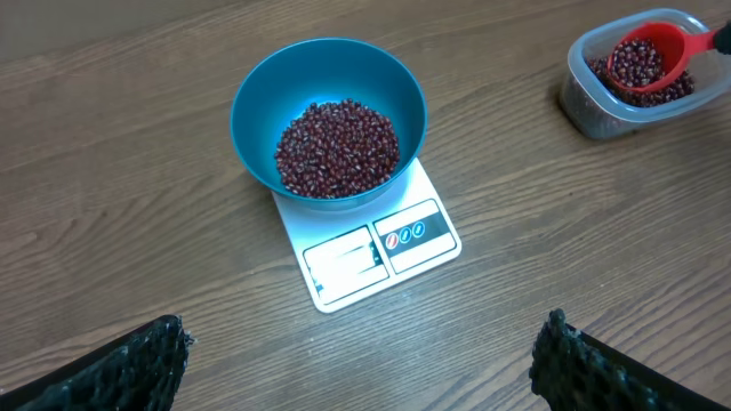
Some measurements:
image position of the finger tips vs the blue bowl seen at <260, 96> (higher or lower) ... lower
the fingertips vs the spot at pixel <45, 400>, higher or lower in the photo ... higher
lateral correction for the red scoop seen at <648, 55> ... right
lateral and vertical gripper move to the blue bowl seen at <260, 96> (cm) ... left by 9.9, up by 1.2
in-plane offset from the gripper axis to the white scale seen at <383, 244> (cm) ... right by 1.5, down by 11.8
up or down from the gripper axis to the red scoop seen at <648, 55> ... up
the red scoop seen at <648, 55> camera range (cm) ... 37.7
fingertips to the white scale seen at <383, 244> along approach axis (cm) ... 23.4
